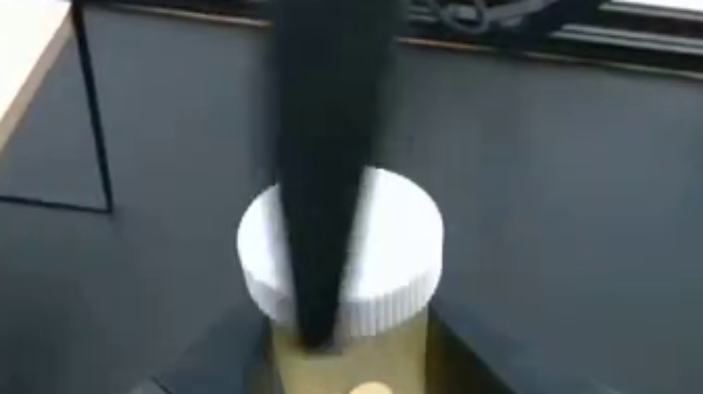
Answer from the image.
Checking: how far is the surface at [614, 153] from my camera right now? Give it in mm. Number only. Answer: 543
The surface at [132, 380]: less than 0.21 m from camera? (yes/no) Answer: No
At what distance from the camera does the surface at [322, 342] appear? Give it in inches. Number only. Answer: 3.5
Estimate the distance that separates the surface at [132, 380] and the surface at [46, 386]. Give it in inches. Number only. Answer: 1.8
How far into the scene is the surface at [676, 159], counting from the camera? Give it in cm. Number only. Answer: 54.9
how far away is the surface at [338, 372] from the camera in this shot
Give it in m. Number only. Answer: 0.100
